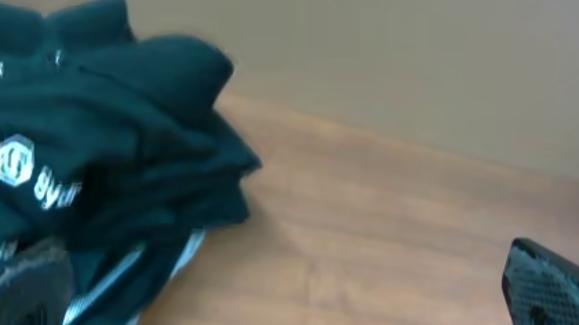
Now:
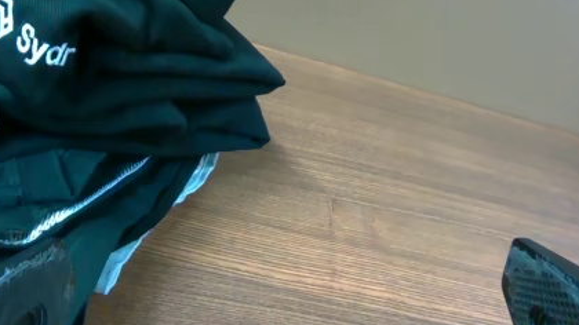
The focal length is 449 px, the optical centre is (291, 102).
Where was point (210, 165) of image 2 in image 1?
[198, 239]
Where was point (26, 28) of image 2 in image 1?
[42, 176]
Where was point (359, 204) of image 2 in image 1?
[333, 267]
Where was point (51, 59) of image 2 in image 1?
[61, 202]
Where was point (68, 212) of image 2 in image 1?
[77, 309]
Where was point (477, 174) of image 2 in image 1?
[448, 227]
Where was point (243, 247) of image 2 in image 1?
[225, 315]
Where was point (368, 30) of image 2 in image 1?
[350, 88]
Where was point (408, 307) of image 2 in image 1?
out of view
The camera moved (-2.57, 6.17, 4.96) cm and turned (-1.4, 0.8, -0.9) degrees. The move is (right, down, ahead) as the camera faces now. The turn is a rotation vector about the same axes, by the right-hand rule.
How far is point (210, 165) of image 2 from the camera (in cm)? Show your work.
Match in image 1: (198, 239)
Lens distortion: small
Corrected for the turn = (198, 239) rotated by (1.4, -0.8, 0.9) degrees = (190, 226)
Parallax in y = 226 - 165 = 61 px
Pixels from centre = 226 - 102 = 124 px
Depth = (focal length * move down - pixels from centre * move ahead) / parallax = (449 * 6.17 - 124 * 4.96) / 61 = (2770.33 - 615.04) / 61 = 2155.29 / 61 = 35.3 cm
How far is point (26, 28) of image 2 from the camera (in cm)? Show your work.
Match in image 1: (42, 176)
Lens distortion: small
Corrected for the turn = (42, 176) rotated by (1.4, -0.8, 0.9) degrees = (34, 161)
Parallax in y = 161 - 28 = 133 px
Pixels from centre = 161 - 102 = 59 px
Depth = (focal length * move down - pixels from centre * move ahead) / parallax = (449 * 6.17 - 59 * 4.96) / 133 = (2770.33 - 292.64) / 133 = 2477.69 / 133 = 18.6 cm
